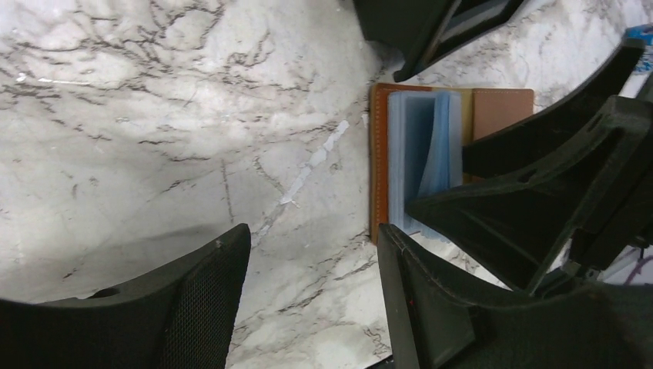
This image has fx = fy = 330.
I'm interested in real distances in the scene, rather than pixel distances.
Prompt: What's the spatial distance between the point at (199, 350) and the point at (591, 187)? Roughly is fine.
Response: Roughly 15 centimeters.

Prompt: Which is farther from the spot the photo was taken from, the point at (199, 350) or the point at (591, 187)?
Response: The point at (591, 187).

Prompt: Say which is nearer to the lens: the point at (410, 329) or the point at (551, 194).
Response: The point at (410, 329).

Prompt: How far away from the viewer does the point at (590, 215) sit? Roughly is fine.
Response: Roughly 14 centimeters.

Prompt: depth check: the point at (93, 23) beyond the point at (548, 198)? Yes or no?
Response: No.

Prompt: The point at (548, 198) from the point at (590, 215), distance? Roughly is fine.
Response: Roughly 2 centimeters.

